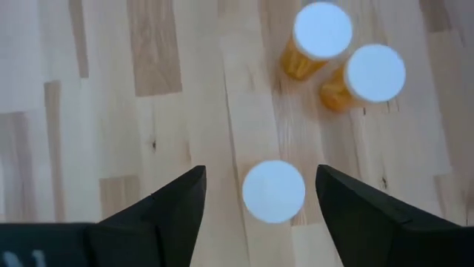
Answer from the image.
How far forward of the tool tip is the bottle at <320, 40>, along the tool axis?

Something like 101 millimetres.

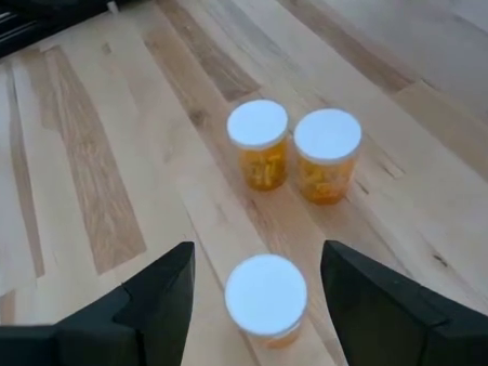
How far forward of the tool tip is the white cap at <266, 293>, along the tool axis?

Something like 67 millimetres.

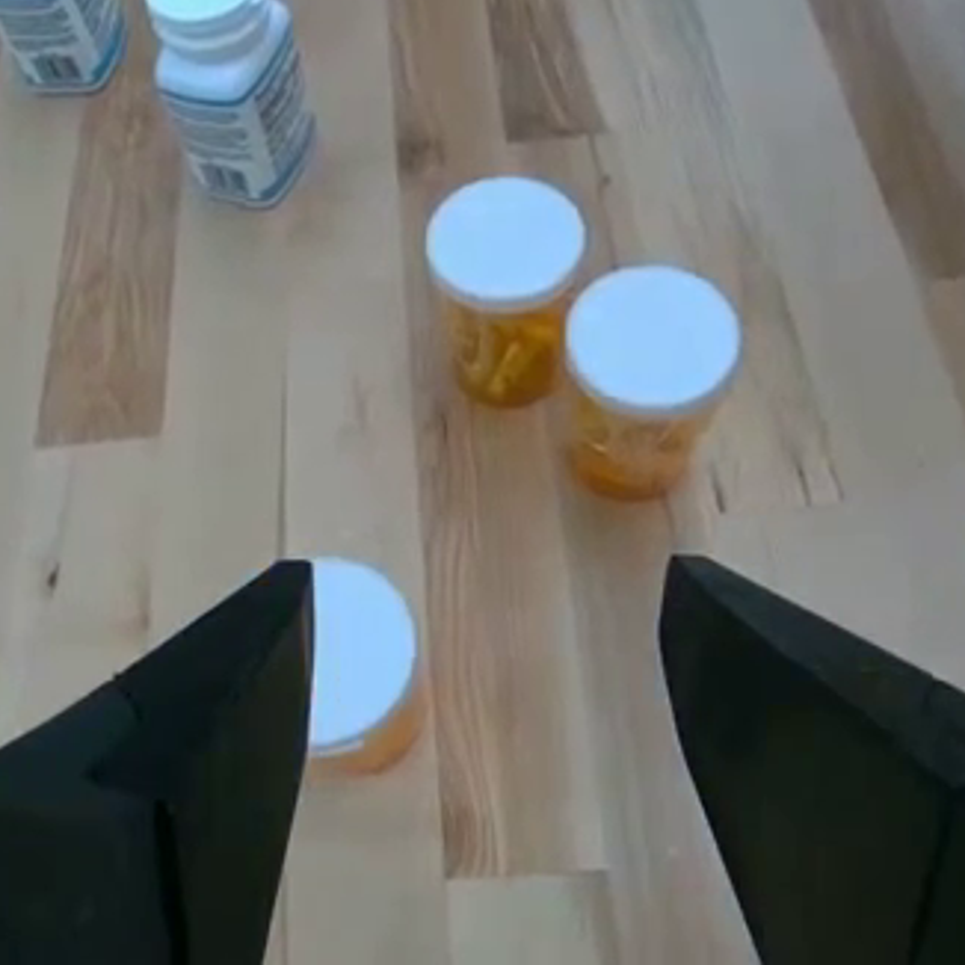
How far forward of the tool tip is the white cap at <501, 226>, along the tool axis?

Something like 186 millimetres.

